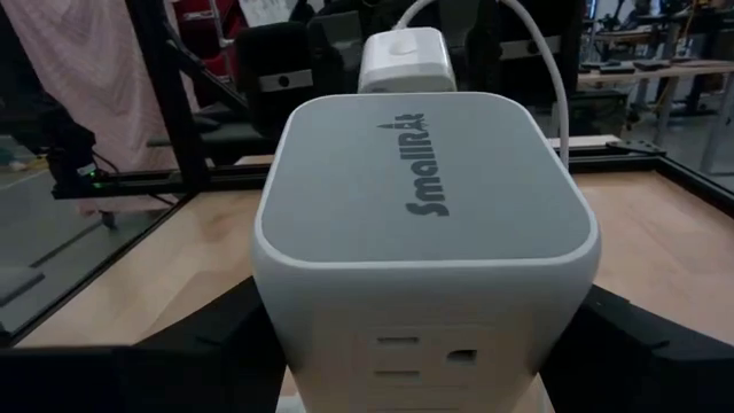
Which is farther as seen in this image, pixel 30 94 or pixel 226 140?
pixel 226 140

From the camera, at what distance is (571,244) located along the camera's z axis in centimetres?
6.1

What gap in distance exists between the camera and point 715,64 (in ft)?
7.544

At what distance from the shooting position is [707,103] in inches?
128.38

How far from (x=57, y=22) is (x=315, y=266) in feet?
8.333

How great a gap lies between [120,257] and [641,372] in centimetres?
53.6

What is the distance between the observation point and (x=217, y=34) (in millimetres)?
1866

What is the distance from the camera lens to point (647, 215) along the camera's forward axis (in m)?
0.431

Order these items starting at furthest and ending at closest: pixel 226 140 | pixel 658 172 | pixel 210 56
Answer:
pixel 210 56 > pixel 226 140 > pixel 658 172

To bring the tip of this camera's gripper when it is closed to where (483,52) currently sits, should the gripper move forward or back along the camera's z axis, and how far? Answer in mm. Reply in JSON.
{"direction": "forward", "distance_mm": 90}

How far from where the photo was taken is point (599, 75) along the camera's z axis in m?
2.306

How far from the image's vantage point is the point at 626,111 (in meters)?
2.936

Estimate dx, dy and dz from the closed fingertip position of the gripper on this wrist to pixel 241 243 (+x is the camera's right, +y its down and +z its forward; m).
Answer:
(-0.172, 0.026, 0.356)

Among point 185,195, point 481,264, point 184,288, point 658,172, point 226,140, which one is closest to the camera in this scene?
point 481,264

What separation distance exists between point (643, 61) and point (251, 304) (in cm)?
309.9

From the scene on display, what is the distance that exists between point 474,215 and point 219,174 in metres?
0.656

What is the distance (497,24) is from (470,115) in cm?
13.6

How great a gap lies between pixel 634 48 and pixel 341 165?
3.968 metres

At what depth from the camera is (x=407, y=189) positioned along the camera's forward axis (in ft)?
0.237

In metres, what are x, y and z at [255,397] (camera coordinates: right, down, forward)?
(-0.024, 0.039, 0.076)

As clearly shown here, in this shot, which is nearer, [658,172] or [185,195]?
[658,172]

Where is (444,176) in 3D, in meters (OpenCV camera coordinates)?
(0.015, -0.006, 0.075)

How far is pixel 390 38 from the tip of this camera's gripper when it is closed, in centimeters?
9.3

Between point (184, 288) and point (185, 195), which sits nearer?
point (184, 288)

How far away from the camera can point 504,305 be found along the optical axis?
0.204 feet

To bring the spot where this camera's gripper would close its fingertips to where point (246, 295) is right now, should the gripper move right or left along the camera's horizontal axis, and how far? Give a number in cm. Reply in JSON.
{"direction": "left", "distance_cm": 3.7}

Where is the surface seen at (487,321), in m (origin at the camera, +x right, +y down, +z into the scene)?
(0.021, 0.020, 0.065)
